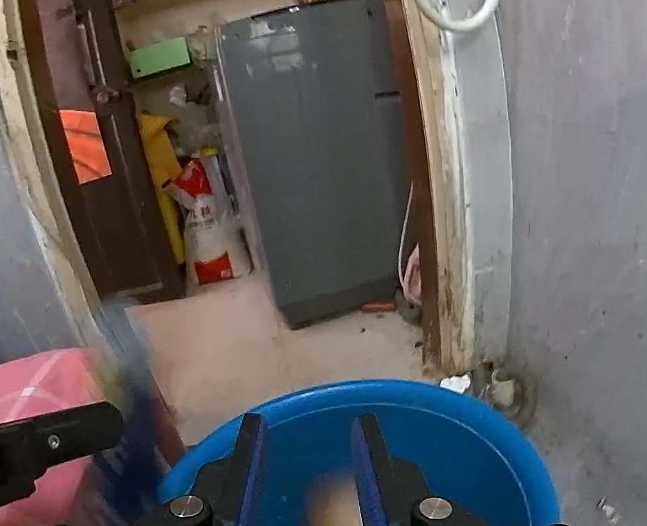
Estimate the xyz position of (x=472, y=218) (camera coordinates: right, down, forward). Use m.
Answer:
(0.263, -0.083, 0.722)

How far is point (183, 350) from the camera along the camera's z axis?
1.148 metres

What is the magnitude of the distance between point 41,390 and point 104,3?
1.393m

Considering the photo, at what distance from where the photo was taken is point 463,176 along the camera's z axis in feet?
2.264

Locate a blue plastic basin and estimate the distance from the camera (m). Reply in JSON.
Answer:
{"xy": [452, 403], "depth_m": 0.271}

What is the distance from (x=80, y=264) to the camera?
64.8 cm

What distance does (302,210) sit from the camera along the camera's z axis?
1.024m

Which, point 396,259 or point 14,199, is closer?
point 14,199

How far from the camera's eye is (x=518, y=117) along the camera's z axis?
628 millimetres

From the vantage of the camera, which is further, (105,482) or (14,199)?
(14,199)

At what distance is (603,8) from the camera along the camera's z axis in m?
0.361

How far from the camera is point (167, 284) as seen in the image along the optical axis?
144.2cm

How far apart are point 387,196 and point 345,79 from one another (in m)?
0.313

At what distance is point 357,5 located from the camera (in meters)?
0.886

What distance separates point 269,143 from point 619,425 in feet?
2.908

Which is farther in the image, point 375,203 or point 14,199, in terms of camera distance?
point 375,203

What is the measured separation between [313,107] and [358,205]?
0.874ft

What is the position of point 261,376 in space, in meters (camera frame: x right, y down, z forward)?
(-0.147, 0.271, 0.984)
